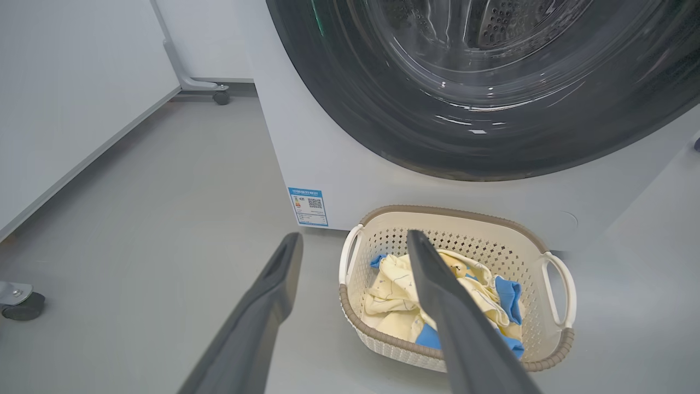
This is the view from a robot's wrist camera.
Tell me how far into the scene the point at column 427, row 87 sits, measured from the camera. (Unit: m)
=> around 0.339 m
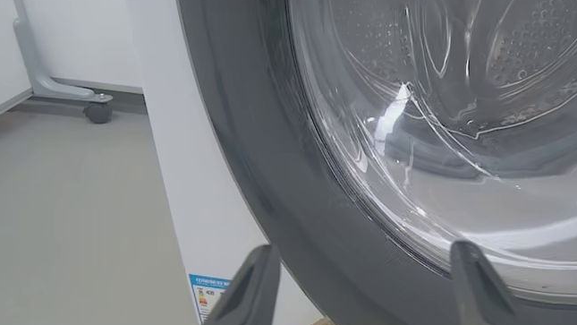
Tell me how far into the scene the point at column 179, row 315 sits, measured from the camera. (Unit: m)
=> around 0.649 m
